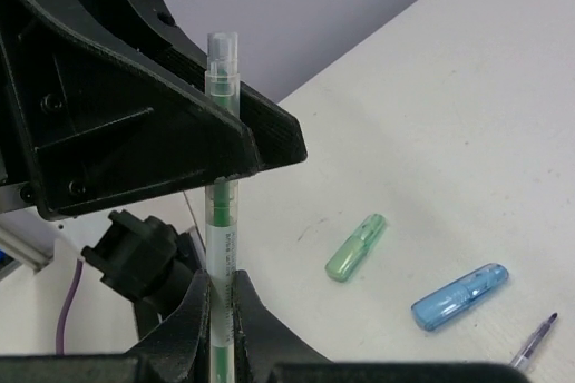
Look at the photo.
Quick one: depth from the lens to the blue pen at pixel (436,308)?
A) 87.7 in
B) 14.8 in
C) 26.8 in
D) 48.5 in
B)
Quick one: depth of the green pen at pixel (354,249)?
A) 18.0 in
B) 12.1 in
A)
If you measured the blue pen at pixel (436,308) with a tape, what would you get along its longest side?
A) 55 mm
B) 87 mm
B)
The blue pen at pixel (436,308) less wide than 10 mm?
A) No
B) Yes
A)
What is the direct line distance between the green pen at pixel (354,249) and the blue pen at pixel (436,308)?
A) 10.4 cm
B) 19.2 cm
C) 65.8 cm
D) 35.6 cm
A)
